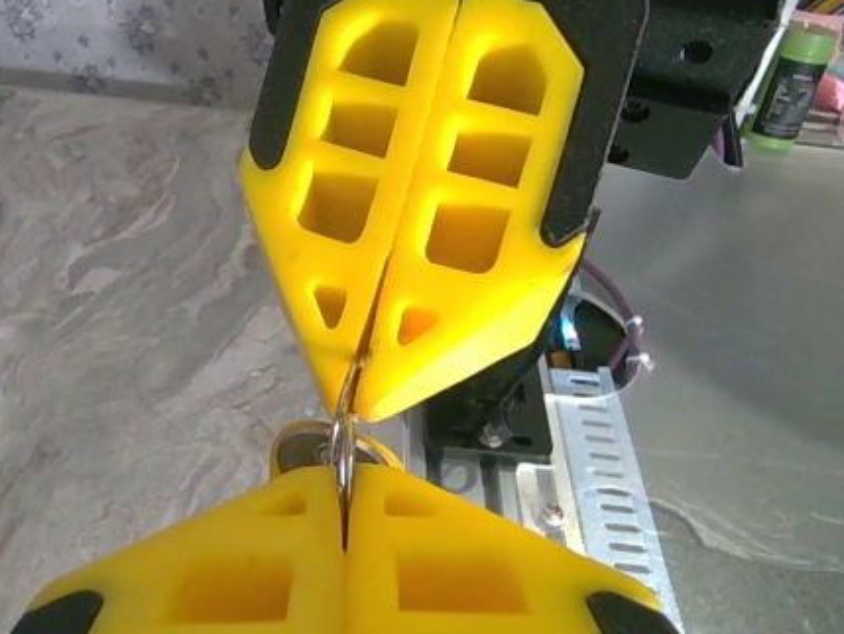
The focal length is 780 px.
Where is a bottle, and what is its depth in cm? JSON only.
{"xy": [807, 46], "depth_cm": 66.3}
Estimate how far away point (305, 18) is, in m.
0.12
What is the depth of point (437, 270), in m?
0.11
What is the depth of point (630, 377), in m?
0.48
